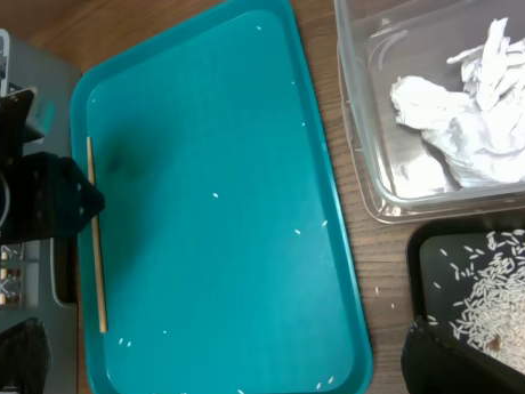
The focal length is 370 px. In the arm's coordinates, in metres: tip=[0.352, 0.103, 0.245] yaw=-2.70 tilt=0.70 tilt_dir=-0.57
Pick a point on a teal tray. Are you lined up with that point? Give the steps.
Teal tray: at (235, 318)
Going straight down, the gripper lands at: (343, 284)
Error right in the picture ≈ -0.102 m
Error up in the picture ≈ -0.035 m
Picture right, in the arm's axes = (cos(yaw), sin(yaw)) = (cos(-2.70), sin(-2.70)) = (-0.904, -0.427)
Picture up, in the arm's axes = (-sin(yaw), cos(yaw)) = (0.427, -0.904)
Move = error right * picture right + error up * picture up = -0.102 * (-0.904, -0.427) + (-0.035) * (0.427, -0.904) = (0.077, 0.075) m
Goal = tip + move = (0.352, 0.103) + (0.077, 0.075) = (0.429, 0.178) m
Length of the move = sqrt(0.077^2 + 0.075^2) = 0.107 m
Lined up (within 0.02 m)? 0.107 >= 0.02, so no
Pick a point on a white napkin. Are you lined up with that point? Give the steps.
White napkin: at (486, 125)
Going straight down, the gripper lands at: (343, 284)
Error right in the picture ≈ 0.107 m
Error up in the picture ≈ 0.116 m
Picture right, in the arm's axes = (cos(yaw), sin(yaw)) = (cos(-2.70), sin(-2.70)) = (-0.904, -0.427)
Picture up, in the arm's axes = (-sin(yaw), cos(yaw)) = (0.427, -0.904)
Move = error right * picture right + error up * picture up = 0.107 * (-0.904, -0.427) + 0.116 * (0.427, -0.904) = (-0.047, -0.151) m
Goal = tip + move = (0.352, 0.103) + (-0.047, -0.151) = (0.305, -0.048) m
Length of the move = sqrt((-0.047)^2 + (-0.151)^2) = 0.158 m
Lined up (within 0.02 m)? 0.158 >= 0.02, so no
